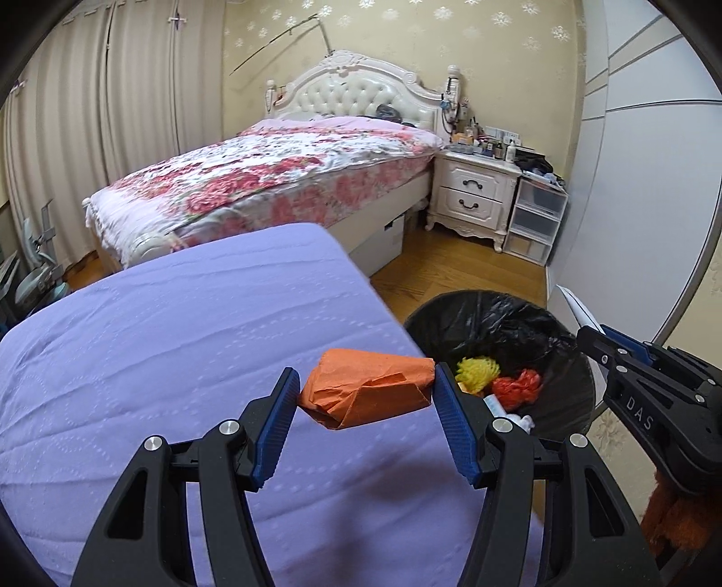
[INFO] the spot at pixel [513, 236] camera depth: 1.60 m
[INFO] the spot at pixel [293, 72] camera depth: 1.95 m
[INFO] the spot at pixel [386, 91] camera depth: 1.69 m
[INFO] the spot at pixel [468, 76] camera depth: 1.40 m
